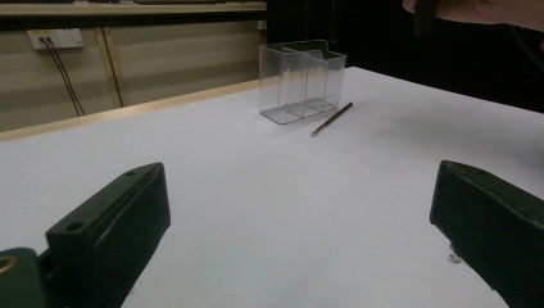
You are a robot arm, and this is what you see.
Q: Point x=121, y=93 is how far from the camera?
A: Approximately 1.413 m.
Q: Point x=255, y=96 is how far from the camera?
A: Approximately 0.494 m.
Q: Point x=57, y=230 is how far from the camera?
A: Approximately 0.055 m.
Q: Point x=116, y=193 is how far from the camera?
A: Approximately 0.070 m.
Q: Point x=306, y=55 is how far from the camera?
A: Approximately 0.367 m.
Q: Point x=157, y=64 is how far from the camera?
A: Approximately 1.476 m.
